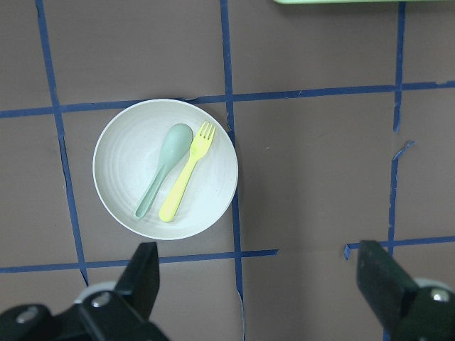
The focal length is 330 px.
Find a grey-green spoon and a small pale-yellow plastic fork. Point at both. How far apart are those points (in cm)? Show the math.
Grey-green spoon: at (178, 141), depth ≈ 46.4 cm
Small pale-yellow plastic fork: at (202, 140), depth ≈ 46.8 cm
Difference in the image plane ≈ 3.4 cm
Depth difference = 46.8 - 46.4 = 0.4 cm
Straight-line distance = √(difference in the image plane² + depth difference²) = √(3.4² + 0.4²) = 3.4 cm
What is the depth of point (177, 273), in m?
0.521
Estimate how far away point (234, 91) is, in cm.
46.6
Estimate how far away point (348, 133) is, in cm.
48.0
